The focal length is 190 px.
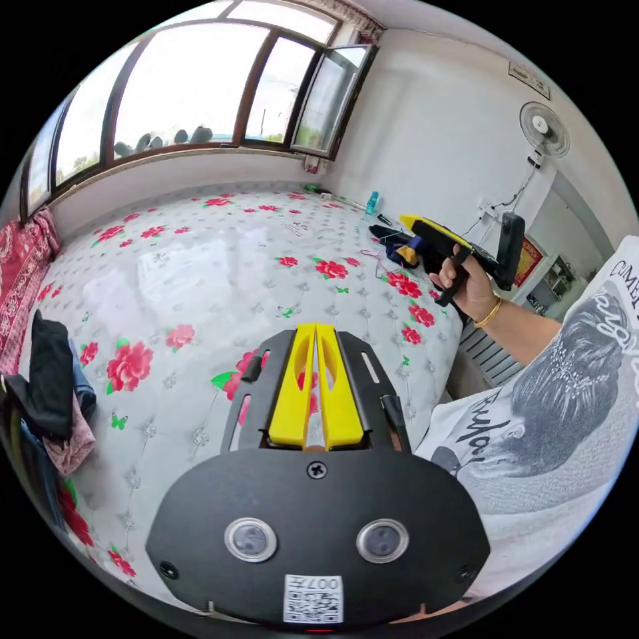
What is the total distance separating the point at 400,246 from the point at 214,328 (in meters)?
1.06

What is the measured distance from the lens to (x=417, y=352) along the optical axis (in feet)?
1.91

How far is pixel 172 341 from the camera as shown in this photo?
15.25 inches

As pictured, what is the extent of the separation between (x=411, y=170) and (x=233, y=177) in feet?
5.34

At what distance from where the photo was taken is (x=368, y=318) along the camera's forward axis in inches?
24.66

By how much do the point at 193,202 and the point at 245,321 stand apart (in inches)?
49.71

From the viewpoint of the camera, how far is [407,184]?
4.458 ft

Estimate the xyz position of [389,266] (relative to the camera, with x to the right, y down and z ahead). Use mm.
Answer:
(365, -314, 959)

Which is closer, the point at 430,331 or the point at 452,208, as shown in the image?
the point at 430,331

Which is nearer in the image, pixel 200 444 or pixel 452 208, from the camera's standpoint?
pixel 200 444

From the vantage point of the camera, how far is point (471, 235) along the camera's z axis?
1204 mm

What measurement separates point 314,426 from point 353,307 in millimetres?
413

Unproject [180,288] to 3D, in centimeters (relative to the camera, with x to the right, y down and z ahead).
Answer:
(-46.4, -11.5, 50.0)

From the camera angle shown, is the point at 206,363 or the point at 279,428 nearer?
the point at 279,428

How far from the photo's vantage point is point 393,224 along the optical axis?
5.161 ft

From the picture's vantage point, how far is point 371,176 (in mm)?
1533

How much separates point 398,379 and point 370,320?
21.8cm

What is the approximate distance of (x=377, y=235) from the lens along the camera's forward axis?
1.24 meters

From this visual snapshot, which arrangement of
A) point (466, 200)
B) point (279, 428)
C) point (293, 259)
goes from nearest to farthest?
point (279, 428)
point (293, 259)
point (466, 200)

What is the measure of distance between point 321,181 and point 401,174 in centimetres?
101.2

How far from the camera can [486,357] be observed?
4.196 feet

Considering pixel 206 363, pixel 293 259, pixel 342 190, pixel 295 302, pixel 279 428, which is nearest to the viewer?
pixel 279 428

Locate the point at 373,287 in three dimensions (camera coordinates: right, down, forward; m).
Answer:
(0.214, -0.153, 0.764)
